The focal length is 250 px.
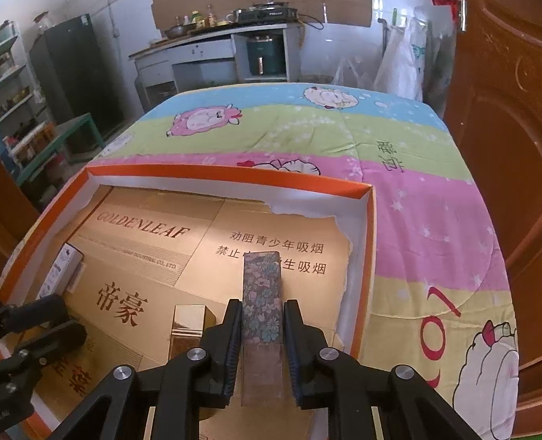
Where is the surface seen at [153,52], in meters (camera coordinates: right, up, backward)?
(-0.822, 1.230, -1.317)

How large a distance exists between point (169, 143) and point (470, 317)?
36.1 centimetres

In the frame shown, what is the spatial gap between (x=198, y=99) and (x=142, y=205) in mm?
305

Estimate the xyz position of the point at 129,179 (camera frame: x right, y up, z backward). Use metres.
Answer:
(-0.141, 0.043, -0.217)

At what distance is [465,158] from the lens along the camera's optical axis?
0.55m

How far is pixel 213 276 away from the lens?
14.8 centimetres

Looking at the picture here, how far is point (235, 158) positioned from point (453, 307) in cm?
23.0

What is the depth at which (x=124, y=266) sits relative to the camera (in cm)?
15.9

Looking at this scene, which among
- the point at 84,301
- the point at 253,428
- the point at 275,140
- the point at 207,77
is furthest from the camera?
the point at 207,77

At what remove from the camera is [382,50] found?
1326mm

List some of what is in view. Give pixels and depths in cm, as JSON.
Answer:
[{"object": "gold box", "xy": [189, 329], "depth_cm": 10.7}, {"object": "cartoon-sheep quilt", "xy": [408, 225], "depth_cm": 16.8}, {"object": "long floral box", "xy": [263, 301], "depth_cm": 11.4}]

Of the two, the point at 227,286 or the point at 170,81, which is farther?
the point at 170,81

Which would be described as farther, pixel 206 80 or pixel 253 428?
pixel 206 80

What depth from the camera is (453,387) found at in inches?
3.36

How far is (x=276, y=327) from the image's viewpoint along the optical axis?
10.4 centimetres

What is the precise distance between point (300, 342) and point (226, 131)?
269 mm

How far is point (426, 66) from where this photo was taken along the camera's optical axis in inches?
37.77

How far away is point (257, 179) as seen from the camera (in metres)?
0.17
